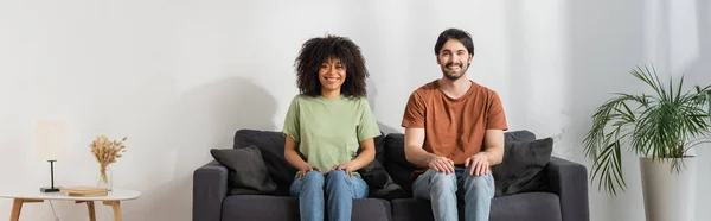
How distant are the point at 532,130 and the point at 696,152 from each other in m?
0.88

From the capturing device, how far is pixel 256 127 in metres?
4.27

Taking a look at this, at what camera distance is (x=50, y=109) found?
428cm

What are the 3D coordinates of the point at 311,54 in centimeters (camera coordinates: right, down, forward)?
(-20, -26, 376)

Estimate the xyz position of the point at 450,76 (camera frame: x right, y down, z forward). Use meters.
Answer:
(0.41, -0.15, 3.55)

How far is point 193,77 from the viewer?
4266mm

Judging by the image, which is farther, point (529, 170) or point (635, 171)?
point (635, 171)

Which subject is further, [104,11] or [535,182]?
[104,11]

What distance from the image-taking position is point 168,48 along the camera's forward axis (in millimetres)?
4262

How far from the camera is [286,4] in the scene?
14.0 feet

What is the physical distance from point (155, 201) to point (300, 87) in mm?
1121

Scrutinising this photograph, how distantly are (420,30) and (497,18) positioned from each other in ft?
1.33

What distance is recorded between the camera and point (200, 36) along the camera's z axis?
426 centimetres

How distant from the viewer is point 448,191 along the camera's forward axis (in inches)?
125

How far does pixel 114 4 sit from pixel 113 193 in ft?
3.54

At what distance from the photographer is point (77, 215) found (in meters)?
4.32

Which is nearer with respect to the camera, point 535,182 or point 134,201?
point 535,182

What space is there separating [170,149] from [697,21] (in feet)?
9.31

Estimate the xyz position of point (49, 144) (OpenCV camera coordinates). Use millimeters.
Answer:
(-1391, 153, 3709)

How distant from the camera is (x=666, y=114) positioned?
381 cm

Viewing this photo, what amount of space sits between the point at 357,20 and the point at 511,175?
1210mm
